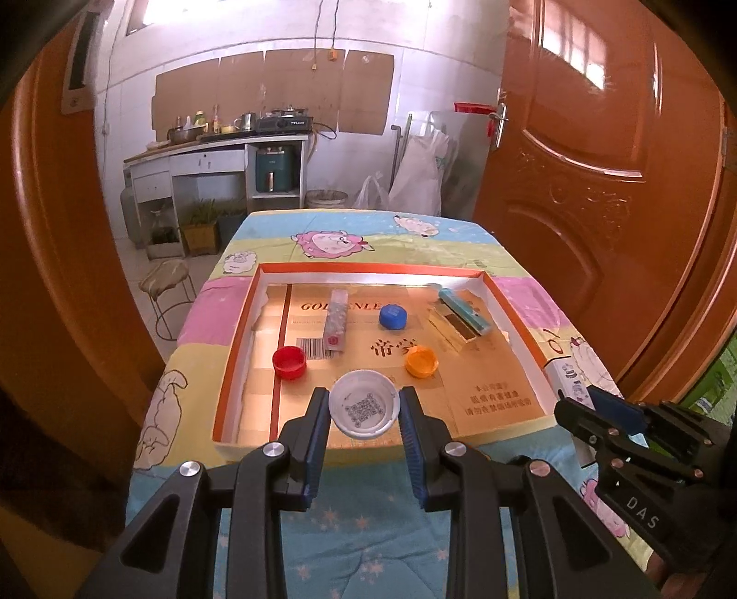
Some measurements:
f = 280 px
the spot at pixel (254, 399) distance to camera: 219 mm.
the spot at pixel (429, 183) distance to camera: 1293 mm.
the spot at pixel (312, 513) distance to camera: 157 mm.
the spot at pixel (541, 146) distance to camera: 605 mm.
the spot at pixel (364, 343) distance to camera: 279 mm.
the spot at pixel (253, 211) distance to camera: 1546 mm.
